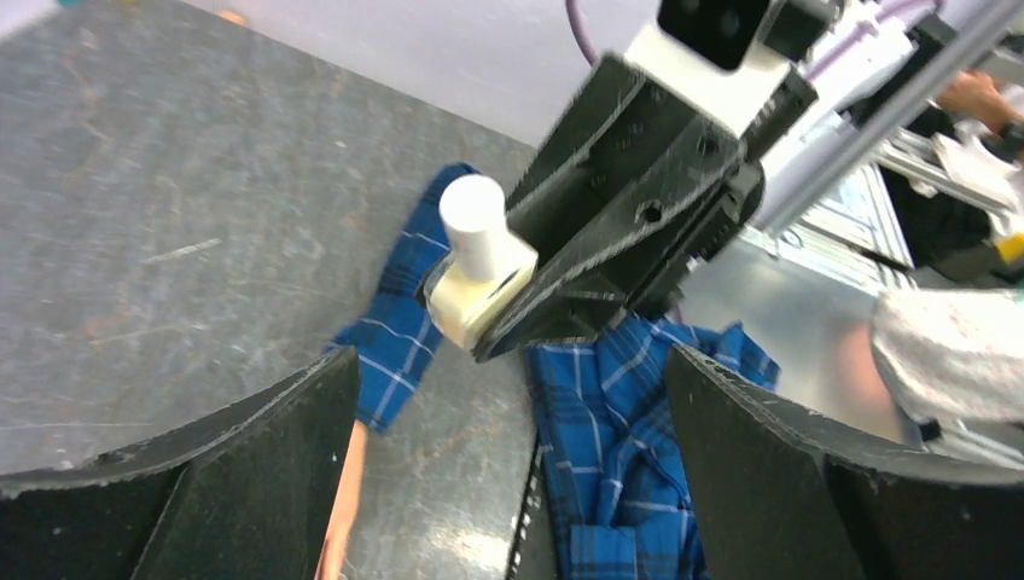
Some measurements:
Work out how far the blue plaid sleeve seen at <393, 337> is from the camera's viewpoint.
A) 11.5 cm B) 18.4 cm C) 29.5 cm D) 47.1 cm
D) 47.1 cm
In the real world, how wide is the white cap?
1.6 cm
